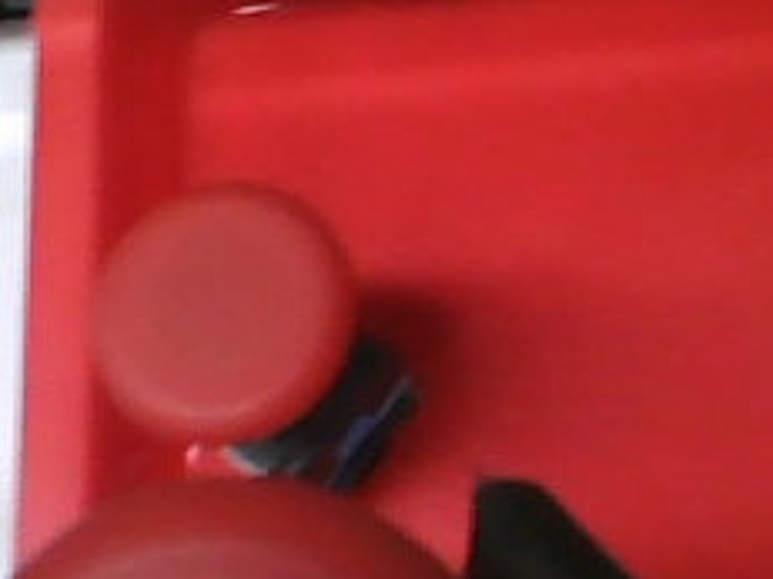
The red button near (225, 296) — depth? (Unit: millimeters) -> 243
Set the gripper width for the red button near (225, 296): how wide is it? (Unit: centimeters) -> 3.9
